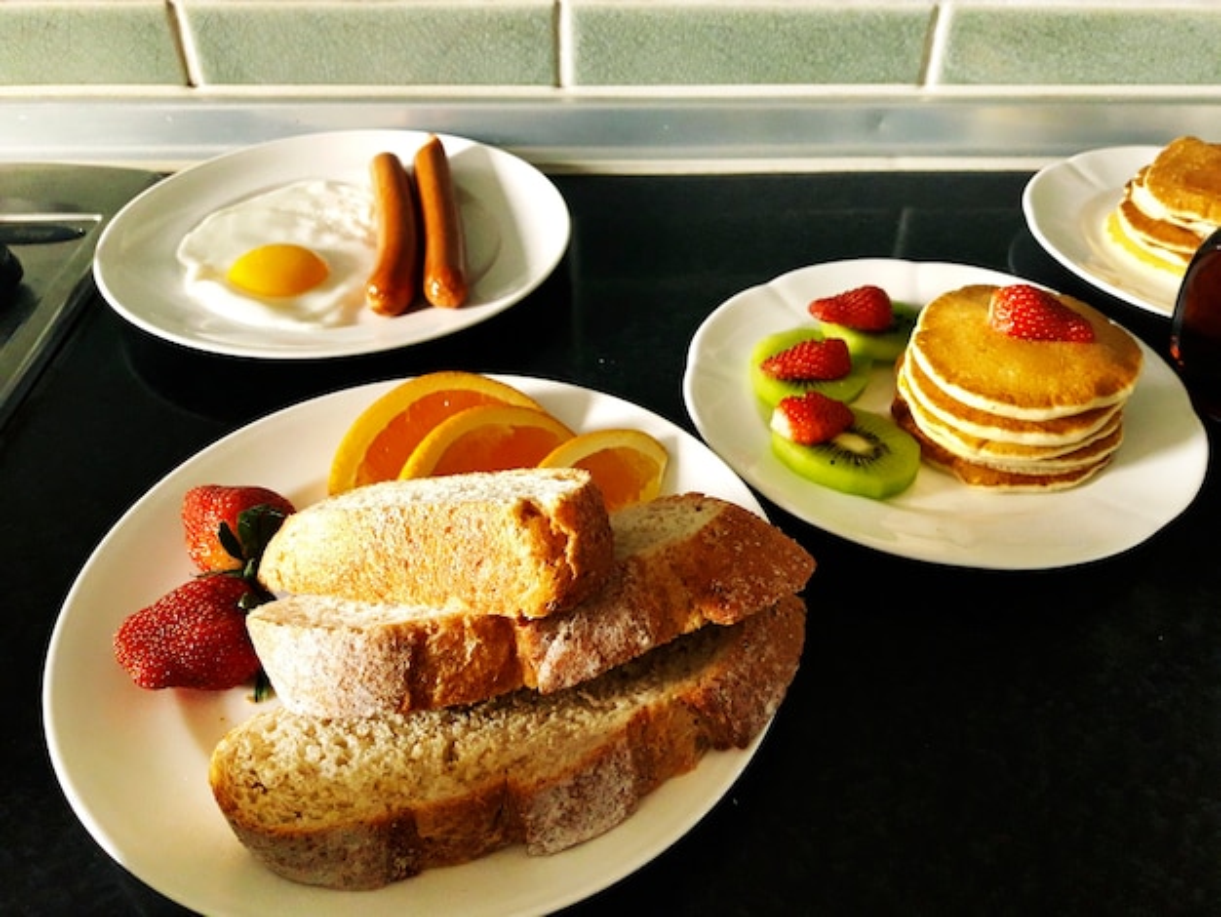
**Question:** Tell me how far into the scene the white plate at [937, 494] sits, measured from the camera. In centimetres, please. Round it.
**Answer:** 64 centimetres

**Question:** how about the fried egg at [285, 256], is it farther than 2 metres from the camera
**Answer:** no

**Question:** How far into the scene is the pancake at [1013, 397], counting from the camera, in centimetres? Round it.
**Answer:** 63 centimetres

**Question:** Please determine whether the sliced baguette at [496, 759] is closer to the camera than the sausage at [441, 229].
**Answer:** yes

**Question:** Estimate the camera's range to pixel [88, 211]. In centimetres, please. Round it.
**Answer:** 79 centimetres

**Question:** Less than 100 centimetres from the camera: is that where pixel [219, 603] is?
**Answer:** yes

